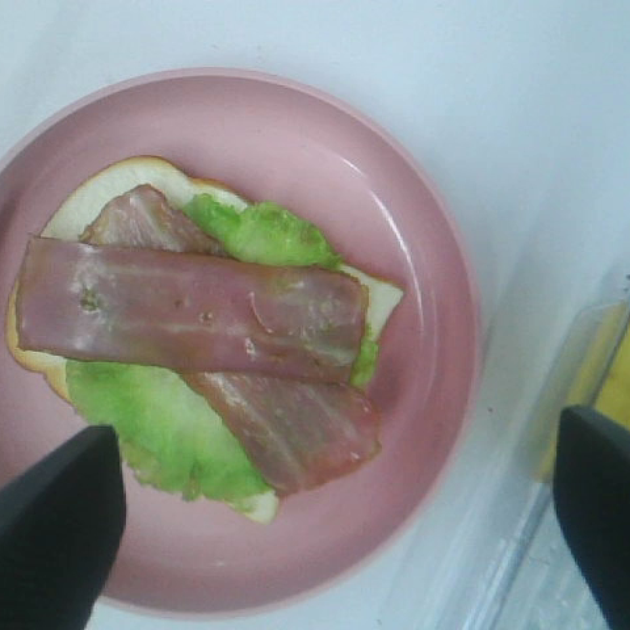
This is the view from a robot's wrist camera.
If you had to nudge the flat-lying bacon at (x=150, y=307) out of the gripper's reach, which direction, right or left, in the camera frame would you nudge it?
left

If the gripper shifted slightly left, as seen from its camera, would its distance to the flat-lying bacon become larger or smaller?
smaller

